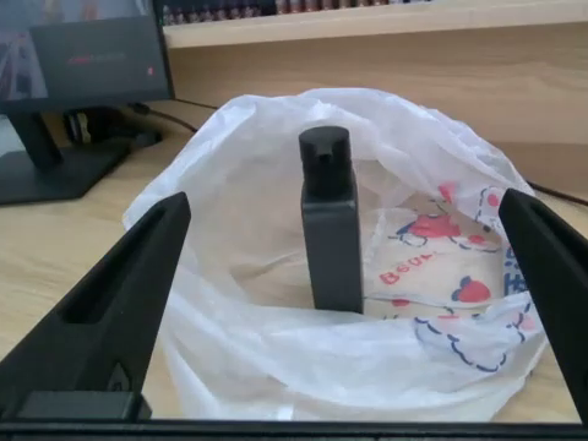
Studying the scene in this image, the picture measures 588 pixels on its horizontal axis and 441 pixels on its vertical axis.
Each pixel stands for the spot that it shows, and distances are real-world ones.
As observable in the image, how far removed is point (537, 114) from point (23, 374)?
22.61 inches

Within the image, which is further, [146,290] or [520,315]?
[520,315]

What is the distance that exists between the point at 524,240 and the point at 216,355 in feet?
0.547

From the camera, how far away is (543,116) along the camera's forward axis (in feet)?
1.606

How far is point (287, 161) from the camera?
338mm

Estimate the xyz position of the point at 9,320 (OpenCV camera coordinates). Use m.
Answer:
(-0.241, 0.085, 0.354)

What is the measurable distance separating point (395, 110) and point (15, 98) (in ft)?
1.649

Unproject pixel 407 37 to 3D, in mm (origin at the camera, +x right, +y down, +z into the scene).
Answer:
(145, -233, 501)

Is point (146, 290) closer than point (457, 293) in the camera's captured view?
Yes

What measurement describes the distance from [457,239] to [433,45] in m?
0.275

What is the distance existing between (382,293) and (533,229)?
0.737 feet

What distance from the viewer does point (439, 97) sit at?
1.723 ft

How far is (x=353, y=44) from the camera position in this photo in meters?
0.530

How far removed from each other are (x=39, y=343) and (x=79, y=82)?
0.561 meters

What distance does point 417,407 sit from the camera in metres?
0.210

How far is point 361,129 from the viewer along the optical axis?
37.1 centimetres

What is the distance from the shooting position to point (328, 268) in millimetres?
263

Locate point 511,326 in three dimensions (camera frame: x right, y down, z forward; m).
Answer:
(0.129, 0.063, 0.230)

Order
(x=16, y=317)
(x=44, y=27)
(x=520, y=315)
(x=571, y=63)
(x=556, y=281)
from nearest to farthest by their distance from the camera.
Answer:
(x=556, y=281) → (x=520, y=315) → (x=16, y=317) → (x=571, y=63) → (x=44, y=27)

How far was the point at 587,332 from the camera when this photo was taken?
76 millimetres

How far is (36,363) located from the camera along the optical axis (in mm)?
67

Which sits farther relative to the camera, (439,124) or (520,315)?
(439,124)

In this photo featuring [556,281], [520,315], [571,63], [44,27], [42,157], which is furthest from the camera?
[42,157]
